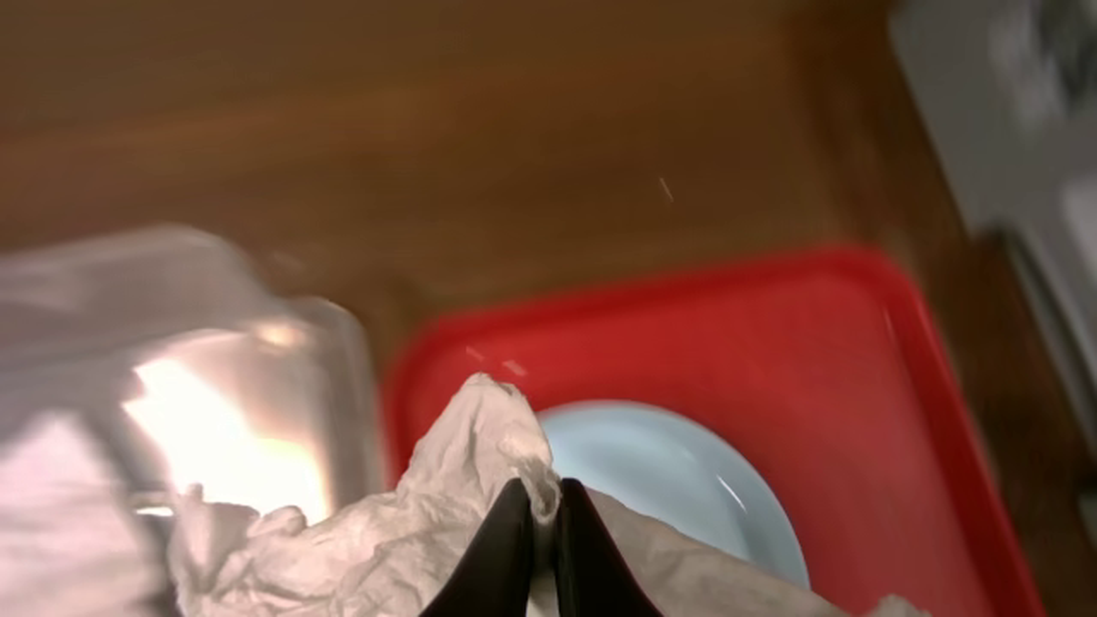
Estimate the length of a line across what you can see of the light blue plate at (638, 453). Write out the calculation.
Actual size ≈ 12.7 cm
Edge pixels: (545, 410), (791, 526)
Apparent size = √((791 - 545)² + (526 - 410)²) = 272 px
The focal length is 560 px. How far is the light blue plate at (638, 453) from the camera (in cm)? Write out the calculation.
Distance from the camera = focal length · actual size / apparent size = 560 · 12.7 / 272 = 26.1 cm
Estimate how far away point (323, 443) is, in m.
0.277
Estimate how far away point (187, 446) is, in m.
0.278
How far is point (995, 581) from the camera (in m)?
0.271
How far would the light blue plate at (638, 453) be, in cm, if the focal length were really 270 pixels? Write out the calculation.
Distance from the camera = focal length · actual size / apparent size = 270 · 12.7 / 272 = 12.6 cm
